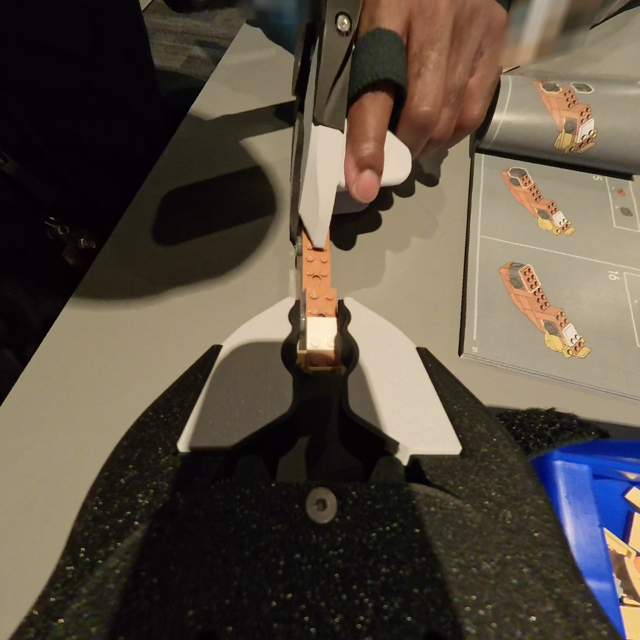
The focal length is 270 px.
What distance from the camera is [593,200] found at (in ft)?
0.681

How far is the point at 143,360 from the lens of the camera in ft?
0.525

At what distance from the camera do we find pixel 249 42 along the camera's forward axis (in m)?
0.294

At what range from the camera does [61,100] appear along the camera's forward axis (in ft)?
0.555

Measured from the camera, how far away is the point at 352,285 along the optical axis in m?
0.182

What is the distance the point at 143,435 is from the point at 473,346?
0.547 ft

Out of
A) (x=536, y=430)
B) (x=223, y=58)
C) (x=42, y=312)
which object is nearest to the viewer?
(x=536, y=430)

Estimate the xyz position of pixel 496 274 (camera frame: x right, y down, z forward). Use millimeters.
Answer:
(120, -31, 183)

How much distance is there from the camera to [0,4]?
131 millimetres

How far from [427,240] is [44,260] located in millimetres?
254

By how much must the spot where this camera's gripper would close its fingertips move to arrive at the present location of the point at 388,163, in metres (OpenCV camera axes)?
(0.037, -0.075, 0.000)

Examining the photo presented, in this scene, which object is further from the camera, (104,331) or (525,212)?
(525,212)

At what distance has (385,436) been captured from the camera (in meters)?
0.066

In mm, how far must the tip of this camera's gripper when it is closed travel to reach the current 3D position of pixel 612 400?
179

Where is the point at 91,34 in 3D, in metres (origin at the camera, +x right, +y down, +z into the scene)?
(-0.146, -0.182, 0.171)

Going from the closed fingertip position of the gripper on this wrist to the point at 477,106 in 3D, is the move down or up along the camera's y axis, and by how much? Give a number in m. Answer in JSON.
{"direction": "up", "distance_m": 0.111}

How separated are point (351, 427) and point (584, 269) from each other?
216 millimetres

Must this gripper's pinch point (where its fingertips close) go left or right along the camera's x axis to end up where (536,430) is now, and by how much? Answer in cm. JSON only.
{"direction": "right", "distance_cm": 7.8}

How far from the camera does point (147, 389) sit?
0.154 m

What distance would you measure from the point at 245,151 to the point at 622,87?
28.7 centimetres

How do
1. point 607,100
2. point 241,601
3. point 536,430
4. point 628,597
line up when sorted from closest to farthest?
point 241,601, point 536,430, point 628,597, point 607,100

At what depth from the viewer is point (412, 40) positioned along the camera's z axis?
0.425 feet

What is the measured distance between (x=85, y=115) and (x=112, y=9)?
0.071m

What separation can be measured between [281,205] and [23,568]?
243 millimetres

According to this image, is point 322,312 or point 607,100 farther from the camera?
point 607,100

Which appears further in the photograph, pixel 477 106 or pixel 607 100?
pixel 607 100

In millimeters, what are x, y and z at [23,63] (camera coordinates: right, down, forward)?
(-162, -140, 147)
